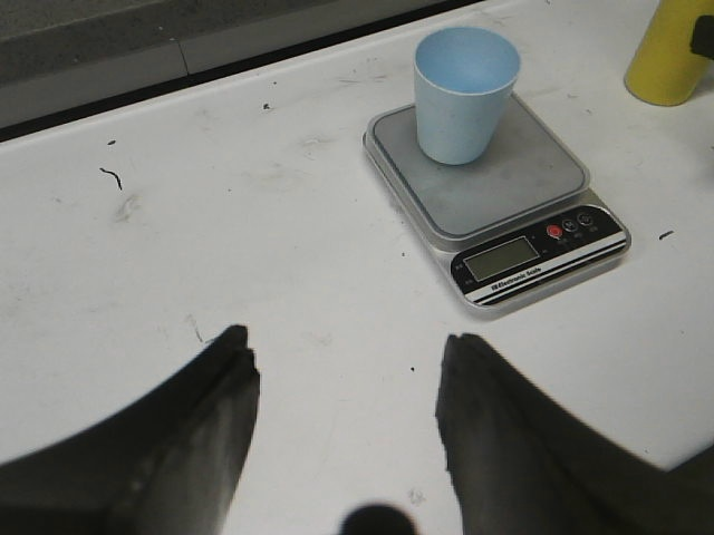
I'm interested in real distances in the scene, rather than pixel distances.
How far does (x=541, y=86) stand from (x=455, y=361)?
0.50 metres

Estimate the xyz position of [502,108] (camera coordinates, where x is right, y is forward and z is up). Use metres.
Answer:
(0.105, 0.397, 0.097)

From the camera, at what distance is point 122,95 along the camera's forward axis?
0.54 m

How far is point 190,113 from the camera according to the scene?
0.53m

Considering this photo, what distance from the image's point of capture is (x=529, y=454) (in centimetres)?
8.1

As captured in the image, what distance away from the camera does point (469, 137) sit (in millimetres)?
409

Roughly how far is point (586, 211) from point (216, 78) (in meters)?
0.38

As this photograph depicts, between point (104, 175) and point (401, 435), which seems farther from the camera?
point (104, 175)

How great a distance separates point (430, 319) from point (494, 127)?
0.505ft

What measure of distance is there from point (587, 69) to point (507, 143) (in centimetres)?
18.4

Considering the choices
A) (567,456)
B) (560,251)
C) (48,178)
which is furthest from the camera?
(48,178)

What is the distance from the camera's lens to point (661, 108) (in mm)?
534

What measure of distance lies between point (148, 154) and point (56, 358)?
20.0 centimetres

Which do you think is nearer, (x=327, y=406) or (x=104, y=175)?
(x=327, y=406)

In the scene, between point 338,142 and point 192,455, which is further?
point 338,142

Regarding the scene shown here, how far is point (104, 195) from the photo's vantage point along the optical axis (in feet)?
1.56

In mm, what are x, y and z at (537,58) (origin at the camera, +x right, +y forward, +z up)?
(189, 579, 194)

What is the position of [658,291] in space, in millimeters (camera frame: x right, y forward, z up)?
(228, 417, -37)

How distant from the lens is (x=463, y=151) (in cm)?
42.3

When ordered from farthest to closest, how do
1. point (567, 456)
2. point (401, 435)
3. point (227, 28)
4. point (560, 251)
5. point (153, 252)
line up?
point (227, 28), point (153, 252), point (560, 251), point (401, 435), point (567, 456)

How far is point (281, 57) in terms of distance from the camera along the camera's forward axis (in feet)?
1.92

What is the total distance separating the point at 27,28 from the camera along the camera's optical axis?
45.4 centimetres

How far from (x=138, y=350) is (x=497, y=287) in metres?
0.26
